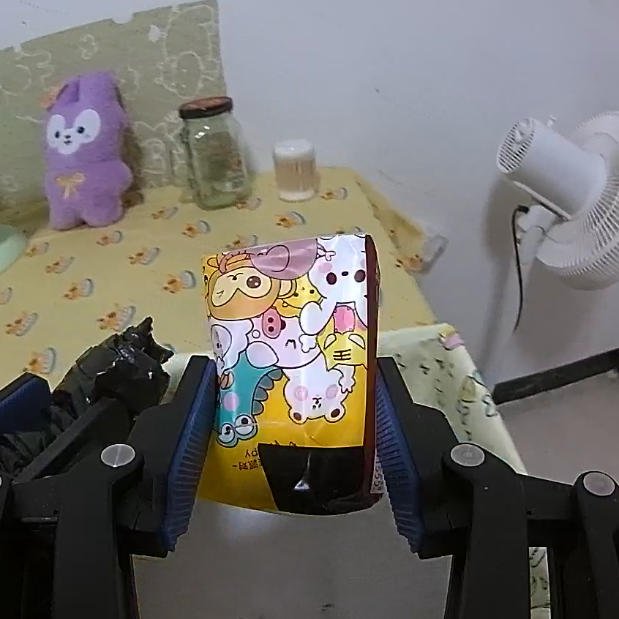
For the glossy cartoon-print pouch, the width is 4 centimeters.
A string stretched from the black bag seen at (116, 377) to the white floor fan seen at (587, 200) would measure 64 centimeters.
